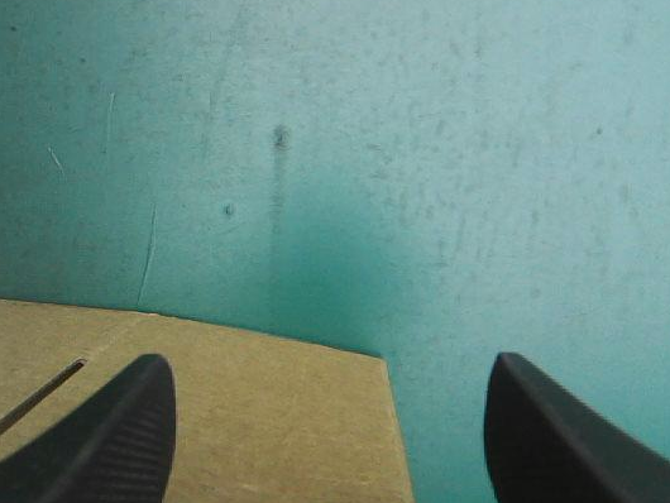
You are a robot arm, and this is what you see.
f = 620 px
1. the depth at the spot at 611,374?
About 27.3 centimeters from the camera.
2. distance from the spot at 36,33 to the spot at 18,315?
Roughly 11.6 centimeters.
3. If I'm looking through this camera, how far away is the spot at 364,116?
Depth: 26.2 centimeters.
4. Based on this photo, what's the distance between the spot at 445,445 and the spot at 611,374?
Estimated: 7.7 centimeters.
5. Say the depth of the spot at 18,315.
Roughly 25.1 centimeters from the viewpoint.
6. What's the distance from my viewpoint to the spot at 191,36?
It's roughly 25.8 centimeters from the lens.
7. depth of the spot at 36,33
Roughly 25.6 centimeters from the viewpoint.
